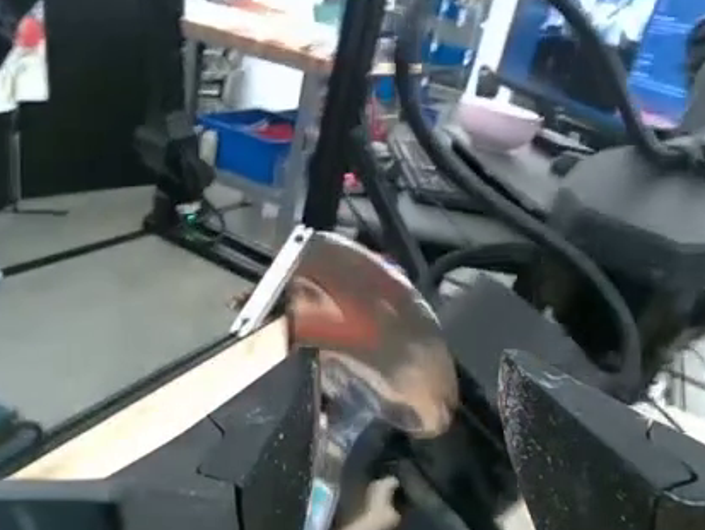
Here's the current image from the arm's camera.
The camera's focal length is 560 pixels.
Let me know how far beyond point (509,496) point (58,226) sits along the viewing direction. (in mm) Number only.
2589
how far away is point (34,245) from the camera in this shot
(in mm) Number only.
2543
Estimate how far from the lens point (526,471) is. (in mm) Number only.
90
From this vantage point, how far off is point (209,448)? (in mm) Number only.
66
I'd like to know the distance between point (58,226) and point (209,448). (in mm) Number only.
3085
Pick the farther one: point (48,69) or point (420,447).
point (48,69)
